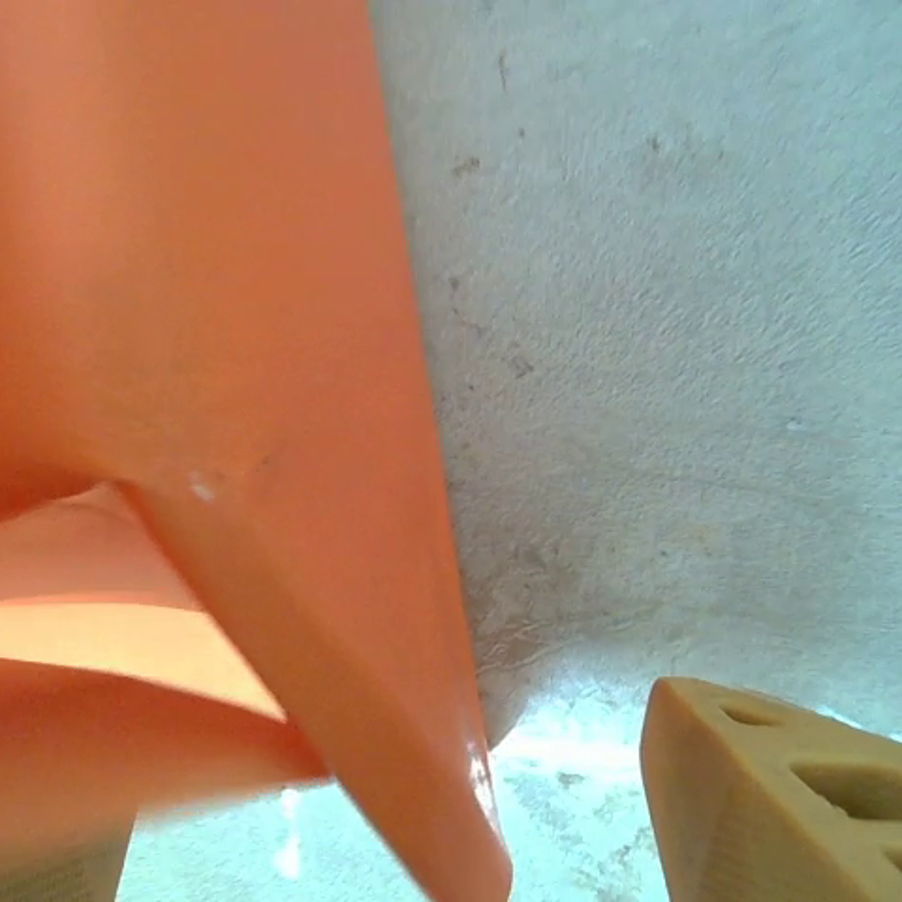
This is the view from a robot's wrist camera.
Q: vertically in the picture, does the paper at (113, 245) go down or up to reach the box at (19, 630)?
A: down
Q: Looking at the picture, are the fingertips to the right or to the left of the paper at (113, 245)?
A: right
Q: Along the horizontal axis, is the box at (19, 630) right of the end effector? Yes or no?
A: no
